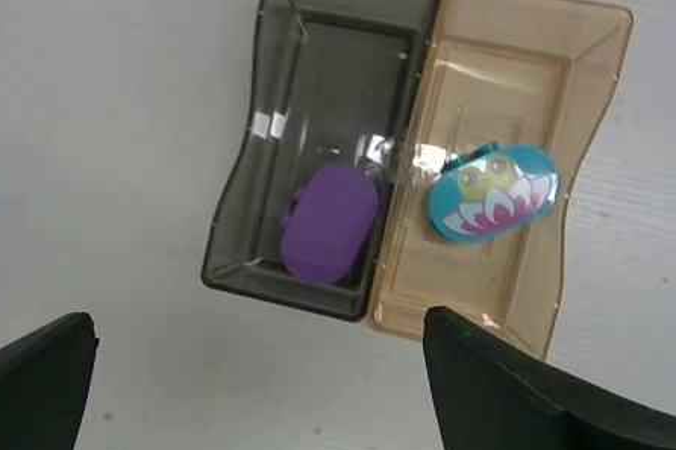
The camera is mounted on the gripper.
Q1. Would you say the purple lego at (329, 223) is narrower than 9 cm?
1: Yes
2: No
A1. 1

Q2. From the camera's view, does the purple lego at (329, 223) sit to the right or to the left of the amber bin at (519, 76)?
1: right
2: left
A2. 2

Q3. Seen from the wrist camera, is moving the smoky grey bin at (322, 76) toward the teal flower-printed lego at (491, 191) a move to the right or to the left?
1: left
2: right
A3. 2

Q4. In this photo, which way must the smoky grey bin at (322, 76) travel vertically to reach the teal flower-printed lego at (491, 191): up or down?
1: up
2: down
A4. 2

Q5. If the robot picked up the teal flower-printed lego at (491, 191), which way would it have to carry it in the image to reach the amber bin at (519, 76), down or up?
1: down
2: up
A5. 2

